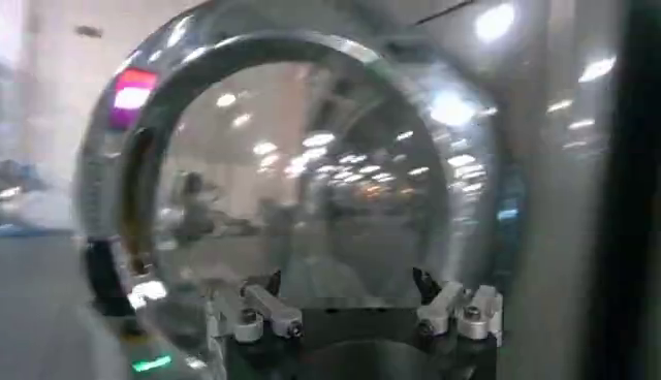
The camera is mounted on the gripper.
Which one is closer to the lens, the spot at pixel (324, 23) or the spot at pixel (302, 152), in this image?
spot at pixel (324, 23)
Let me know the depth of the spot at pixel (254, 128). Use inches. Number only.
11.9
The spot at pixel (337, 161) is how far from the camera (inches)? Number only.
11.2
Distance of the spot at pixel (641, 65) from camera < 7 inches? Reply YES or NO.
NO
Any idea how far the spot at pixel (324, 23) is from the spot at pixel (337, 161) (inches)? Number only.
4.1
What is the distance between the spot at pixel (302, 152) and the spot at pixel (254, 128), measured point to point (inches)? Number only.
1.9
